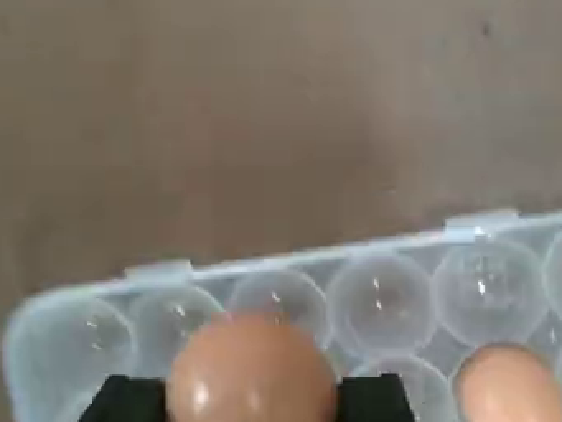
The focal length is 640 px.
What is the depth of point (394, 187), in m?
0.303
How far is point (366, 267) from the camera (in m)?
0.284
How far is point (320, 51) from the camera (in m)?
0.302
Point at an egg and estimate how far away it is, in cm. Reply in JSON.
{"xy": [251, 389], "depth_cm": 12.0}
